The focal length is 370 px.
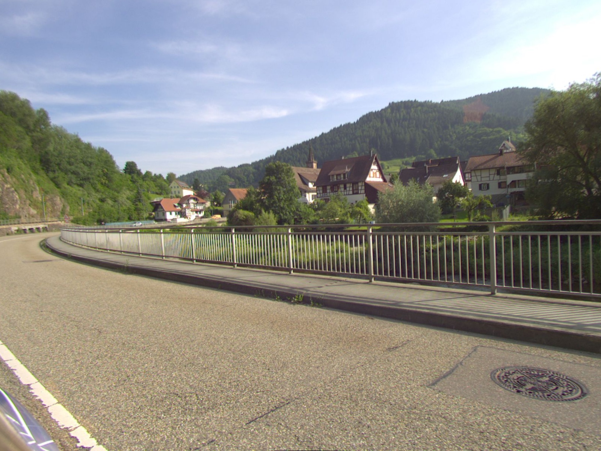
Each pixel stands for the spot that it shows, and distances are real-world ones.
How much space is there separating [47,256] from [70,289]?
616 inches

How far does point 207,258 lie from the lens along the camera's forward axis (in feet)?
39.9

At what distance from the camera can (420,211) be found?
3588 cm

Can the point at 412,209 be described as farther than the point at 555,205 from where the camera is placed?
No

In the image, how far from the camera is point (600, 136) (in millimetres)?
29735

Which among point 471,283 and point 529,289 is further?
point 471,283

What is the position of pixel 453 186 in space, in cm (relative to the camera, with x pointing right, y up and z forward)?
(2631, 643, 6329)

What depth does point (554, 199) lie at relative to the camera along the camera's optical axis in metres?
36.9

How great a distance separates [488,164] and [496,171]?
2.03 meters

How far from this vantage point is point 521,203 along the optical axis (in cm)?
5834

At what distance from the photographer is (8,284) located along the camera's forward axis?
10.7 metres

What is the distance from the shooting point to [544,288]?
5.64 meters

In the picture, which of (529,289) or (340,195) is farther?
(340,195)

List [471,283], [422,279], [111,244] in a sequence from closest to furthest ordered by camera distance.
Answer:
[471,283], [422,279], [111,244]

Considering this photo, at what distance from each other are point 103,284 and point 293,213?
61293 millimetres

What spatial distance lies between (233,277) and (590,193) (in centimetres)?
4245

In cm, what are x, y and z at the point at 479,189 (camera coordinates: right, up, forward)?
(3502, 678, 7205)

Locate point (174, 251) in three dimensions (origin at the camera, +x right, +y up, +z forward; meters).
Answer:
(-4.57, -0.92, 13.75)

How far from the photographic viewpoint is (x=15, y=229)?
75.3m

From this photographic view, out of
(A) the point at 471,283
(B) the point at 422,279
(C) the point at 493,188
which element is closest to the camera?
(A) the point at 471,283

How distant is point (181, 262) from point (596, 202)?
38855 mm

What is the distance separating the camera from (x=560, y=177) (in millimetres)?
35562

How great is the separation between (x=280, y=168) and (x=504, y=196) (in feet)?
137
